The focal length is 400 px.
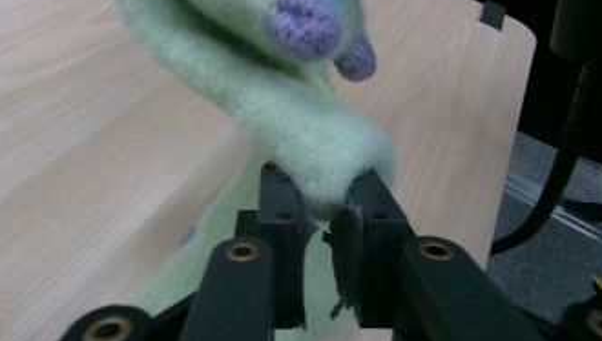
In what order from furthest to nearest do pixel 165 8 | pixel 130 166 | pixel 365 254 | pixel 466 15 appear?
pixel 466 15 → pixel 130 166 → pixel 165 8 → pixel 365 254

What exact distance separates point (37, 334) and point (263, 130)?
10.5cm

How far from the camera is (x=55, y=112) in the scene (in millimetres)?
183

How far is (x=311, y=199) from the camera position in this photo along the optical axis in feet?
0.29

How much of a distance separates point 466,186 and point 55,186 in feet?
0.67

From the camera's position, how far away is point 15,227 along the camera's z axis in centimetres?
14.6

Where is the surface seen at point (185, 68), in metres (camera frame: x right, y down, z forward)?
(-0.032, -0.028, 0.107)

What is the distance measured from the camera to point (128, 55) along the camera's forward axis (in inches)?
8.62

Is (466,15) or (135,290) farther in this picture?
(466,15)

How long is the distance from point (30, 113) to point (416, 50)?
0.829ft

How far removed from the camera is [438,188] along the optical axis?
21.7cm

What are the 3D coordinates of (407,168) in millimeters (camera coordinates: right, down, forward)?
(58, -1, 220)

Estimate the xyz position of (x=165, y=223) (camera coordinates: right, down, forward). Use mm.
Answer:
(-57, 22, 164)

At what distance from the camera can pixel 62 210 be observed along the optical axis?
0.509ft

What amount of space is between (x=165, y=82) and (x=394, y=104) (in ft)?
0.46

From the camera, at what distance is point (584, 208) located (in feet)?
3.60

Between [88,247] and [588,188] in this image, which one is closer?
[88,247]

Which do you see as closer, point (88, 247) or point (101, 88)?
point (88, 247)

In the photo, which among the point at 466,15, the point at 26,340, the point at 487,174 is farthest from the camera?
the point at 466,15

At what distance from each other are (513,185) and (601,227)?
0.25 metres

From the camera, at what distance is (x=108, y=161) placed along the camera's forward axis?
0.572 feet

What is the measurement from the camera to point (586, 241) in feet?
3.58

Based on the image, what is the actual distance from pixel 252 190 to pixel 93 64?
11.6cm
